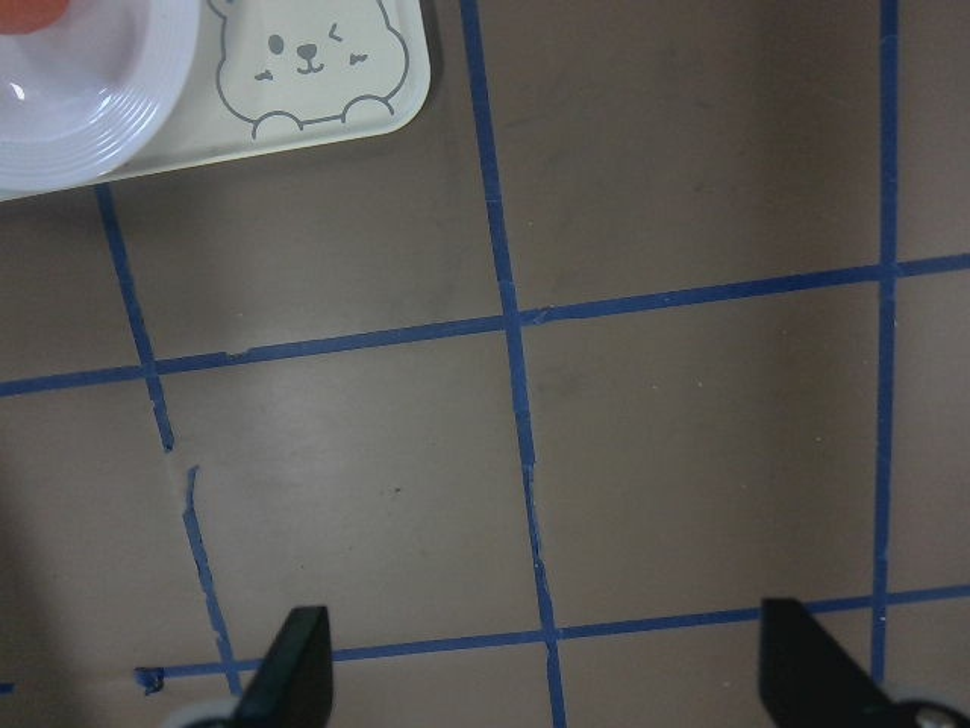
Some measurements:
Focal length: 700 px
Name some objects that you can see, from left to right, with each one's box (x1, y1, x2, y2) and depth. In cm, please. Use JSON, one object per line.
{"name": "white plate", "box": [0, 0, 200, 191], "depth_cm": 43.4}
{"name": "white bear tray", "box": [100, 0, 430, 180], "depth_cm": 43.3}

